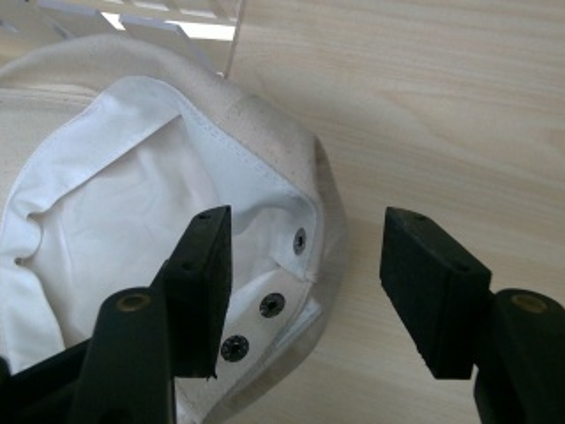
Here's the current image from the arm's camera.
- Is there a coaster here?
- No, there is no coaster in view.
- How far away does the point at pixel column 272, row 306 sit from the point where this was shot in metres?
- around 0.125m
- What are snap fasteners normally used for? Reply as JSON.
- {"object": "snap fasteners", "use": "fastening pieces of fabric together"}
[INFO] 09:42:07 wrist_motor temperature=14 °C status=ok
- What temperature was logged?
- 14 °C
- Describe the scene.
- A beige fabric item with a white lining and dark round snaps lies on a pale wood-grain surface. Two black gripper jaws reach in from the bottom, and part of a light slotted container shows at the top left.
